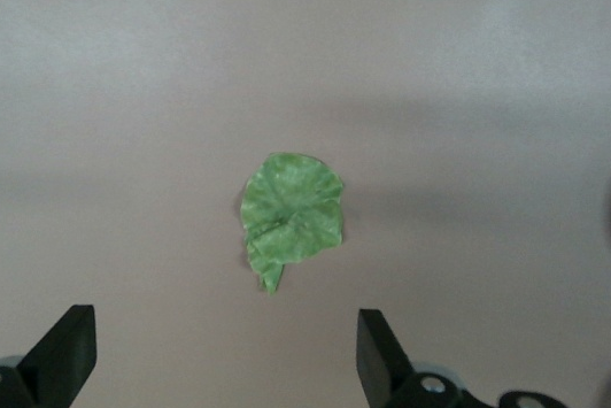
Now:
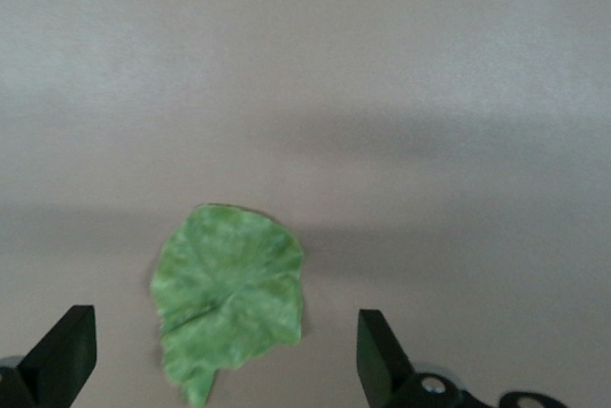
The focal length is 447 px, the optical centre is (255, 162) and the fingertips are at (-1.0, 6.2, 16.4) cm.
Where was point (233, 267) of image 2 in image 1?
[296, 194]
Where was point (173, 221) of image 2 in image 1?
[254, 164]
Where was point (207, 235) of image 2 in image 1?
[278, 172]
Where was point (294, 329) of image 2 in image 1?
[336, 235]
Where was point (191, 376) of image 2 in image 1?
[267, 269]
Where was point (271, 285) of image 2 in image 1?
[321, 206]
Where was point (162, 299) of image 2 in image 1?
[248, 217]
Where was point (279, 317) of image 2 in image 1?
[326, 228]
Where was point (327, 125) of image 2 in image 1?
[355, 98]
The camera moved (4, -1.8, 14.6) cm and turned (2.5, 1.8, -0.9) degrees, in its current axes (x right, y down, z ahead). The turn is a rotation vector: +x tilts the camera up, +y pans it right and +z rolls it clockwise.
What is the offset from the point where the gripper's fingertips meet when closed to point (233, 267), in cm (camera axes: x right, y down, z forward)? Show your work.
Match in image 1: (296, 194)
Lens distortion: small
Without the rotation = (296, 194) rotated by (-2.5, -1.8, 0.9) degrees = (281, 214)
Disparity in y = 214 - 267 = -53 px
Pixels from centre = 214 - 162 = 52 px
Depth = (focal length * move down - pixels from centre * move ahead) / disparity = (447 * (-1.8) - 52 * 14.6) / (-53) = (-804.6 - 759.2) / (-53) = -1563.8 / (-53) = 29.5 cm
Right of the camera = (x - centre x) * depth / focal length = (233 - 255) * 29.5 / 447 = -1.5 cm
Down from the camera = (y - centre y) * depth / focal length = (267 - 162) * 29.5 / 447 = 6.9 cm
From the fingertips = (right, down, depth) - fingertips = (-1.5, 6.9, 29.5) - (-1.0, 6.2, 16.4) = (-0.5, 0.7, 13.1) cm
Is that point where the fingertips would close? no
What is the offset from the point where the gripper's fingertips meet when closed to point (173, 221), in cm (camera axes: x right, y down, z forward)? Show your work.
Match in image 1: (254, 164)
Lens distortion: small
Without the rotation = (254, 164) rotated by (-2.5, -1.8, 0.9) degrees = (240, 183)
Disparity in x = 240 - 173 = 67 px
Pixels from centre = 240 - 255 = -15 px
Depth = (focal length * move right - pixels from centre * move ahead) / disparity = (447 * 4 - (-15) * 14.6) / 67 = (1788 - (-219)) / 67 = 2007 / 67 = 30.0 cm
Right of the camera = (x - centre x) * depth / focal length = (173 - 255) * 30.0 / 447 = -5.5 cm
Down from the camera = (y - centre y) * depth / focal length = (221 - 162) * 30.0 / 447 = 4.0 cm
From the fingertips = (right, down, depth) - fingertips = (-5.5, 4.0, 30.0) - (-1.0, 6.2, 16.4) = (-4.5, -2.2, 13.6) cm
Is that point where the fingertips would close? no
